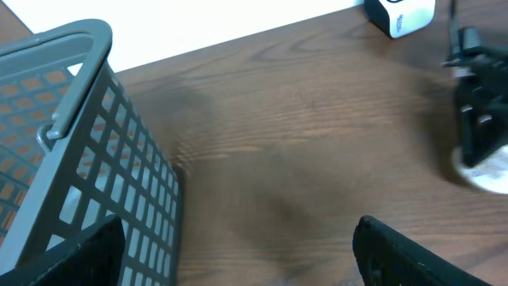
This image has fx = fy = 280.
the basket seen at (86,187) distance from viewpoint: 21.9 centimetres
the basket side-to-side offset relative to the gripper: Left: 11.8 centimetres
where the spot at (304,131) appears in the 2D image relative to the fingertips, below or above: Above
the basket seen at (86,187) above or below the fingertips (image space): Above
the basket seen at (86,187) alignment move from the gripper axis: Left: 11.8 centimetres; down: 6.4 centimetres
